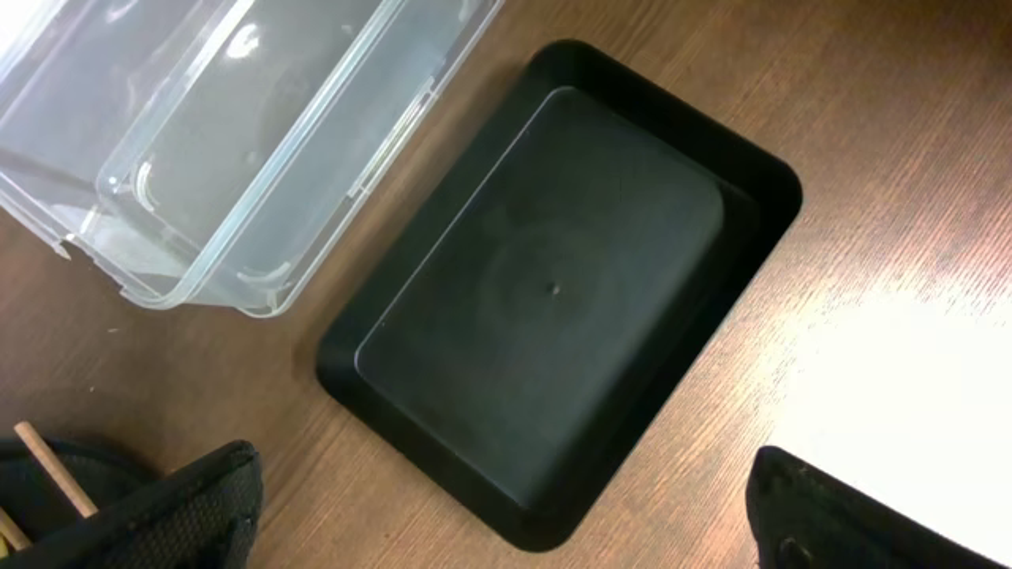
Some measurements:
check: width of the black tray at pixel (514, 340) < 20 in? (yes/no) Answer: Yes
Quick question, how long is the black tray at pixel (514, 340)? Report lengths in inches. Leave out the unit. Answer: 11.2
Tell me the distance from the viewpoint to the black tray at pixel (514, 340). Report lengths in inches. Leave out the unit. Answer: 13.3
